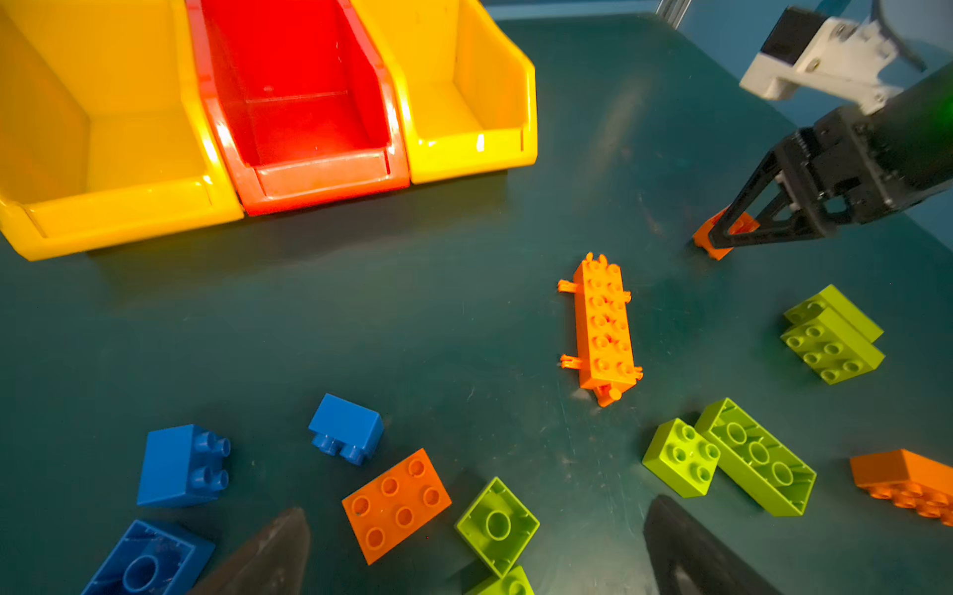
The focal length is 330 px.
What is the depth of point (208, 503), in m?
0.176
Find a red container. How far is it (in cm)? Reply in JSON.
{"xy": [296, 88], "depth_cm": 32.2}
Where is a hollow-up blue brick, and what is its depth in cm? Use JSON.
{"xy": [157, 561], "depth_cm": 14.6}
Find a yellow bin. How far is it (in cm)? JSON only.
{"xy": [464, 75], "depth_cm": 34.8}
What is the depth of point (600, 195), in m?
0.333
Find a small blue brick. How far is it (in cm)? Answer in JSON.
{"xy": [183, 478], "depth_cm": 15.3}
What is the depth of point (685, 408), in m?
0.243
